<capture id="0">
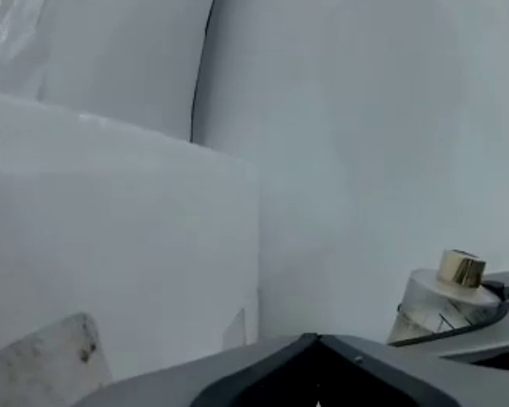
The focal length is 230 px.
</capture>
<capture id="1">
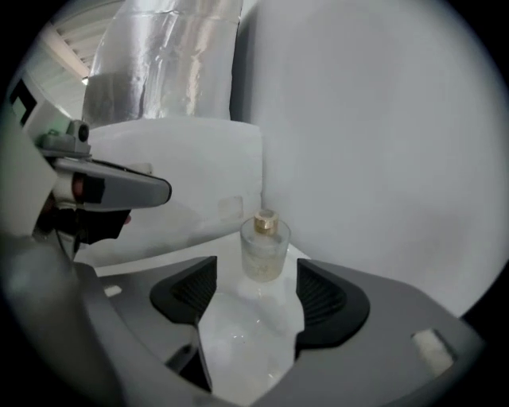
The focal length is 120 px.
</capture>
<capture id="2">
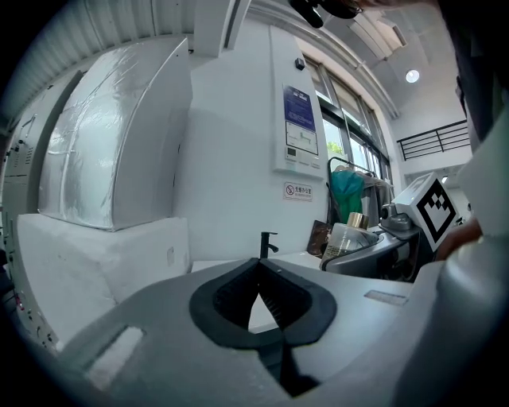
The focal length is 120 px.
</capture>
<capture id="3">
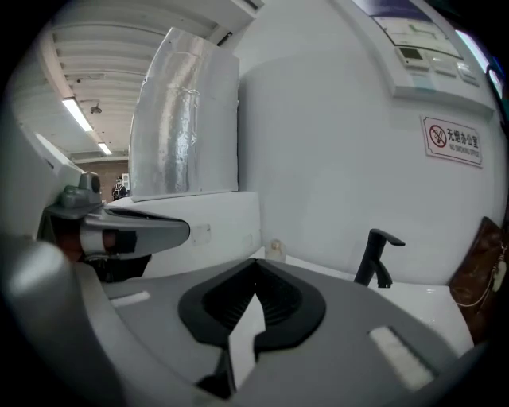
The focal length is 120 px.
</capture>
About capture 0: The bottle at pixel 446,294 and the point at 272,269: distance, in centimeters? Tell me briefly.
Looks like 21.4cm.
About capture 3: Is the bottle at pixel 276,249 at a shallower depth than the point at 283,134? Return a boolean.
true
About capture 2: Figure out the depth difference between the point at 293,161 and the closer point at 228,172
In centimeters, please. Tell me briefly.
11.0cm.
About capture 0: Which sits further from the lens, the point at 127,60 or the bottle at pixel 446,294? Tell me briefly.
The point at 127,60 is more distant.
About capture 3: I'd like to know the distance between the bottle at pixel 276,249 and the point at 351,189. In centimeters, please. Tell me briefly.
About 27.2cm.
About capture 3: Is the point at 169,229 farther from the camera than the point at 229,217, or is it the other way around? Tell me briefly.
Looks like the point at 229,217.
